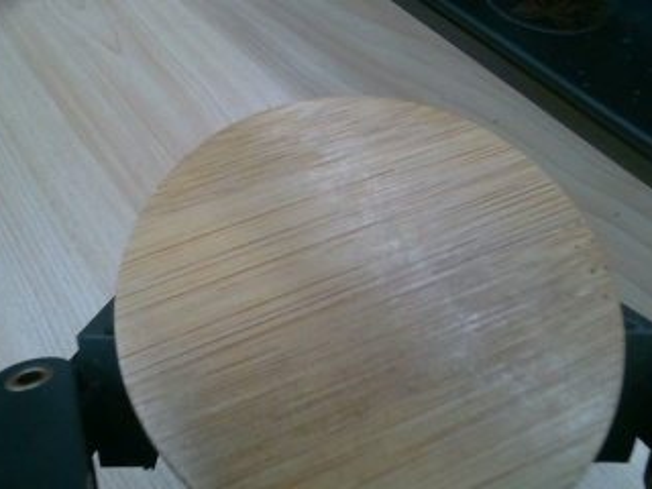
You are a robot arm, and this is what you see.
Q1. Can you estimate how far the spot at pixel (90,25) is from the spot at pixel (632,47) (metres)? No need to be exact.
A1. 0.28 metres

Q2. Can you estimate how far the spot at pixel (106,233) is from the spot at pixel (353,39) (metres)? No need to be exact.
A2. 0.16 metres

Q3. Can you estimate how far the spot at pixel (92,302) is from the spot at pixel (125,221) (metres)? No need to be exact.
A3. 0.04 metres

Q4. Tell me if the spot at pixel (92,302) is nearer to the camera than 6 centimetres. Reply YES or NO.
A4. NO

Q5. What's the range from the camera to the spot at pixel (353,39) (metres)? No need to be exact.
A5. 0.24 metres

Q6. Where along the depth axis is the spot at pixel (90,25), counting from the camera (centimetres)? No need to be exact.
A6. 24 centimetres

